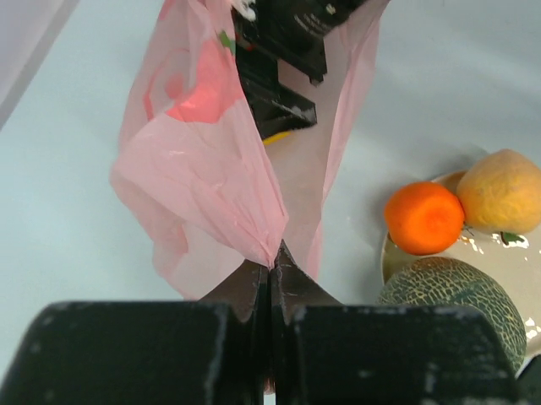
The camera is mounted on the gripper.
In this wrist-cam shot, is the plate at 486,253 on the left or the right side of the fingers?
right
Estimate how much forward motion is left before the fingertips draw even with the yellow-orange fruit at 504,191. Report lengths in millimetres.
around 104 millimetres
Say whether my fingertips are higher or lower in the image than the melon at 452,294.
higher
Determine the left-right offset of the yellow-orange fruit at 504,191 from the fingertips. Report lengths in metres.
0.203 metres right
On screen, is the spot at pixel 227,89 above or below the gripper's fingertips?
above
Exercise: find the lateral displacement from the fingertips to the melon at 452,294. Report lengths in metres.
0.144 metres right
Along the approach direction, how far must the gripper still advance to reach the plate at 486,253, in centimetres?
around 9.7 centimetres
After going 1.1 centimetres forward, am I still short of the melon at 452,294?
yes
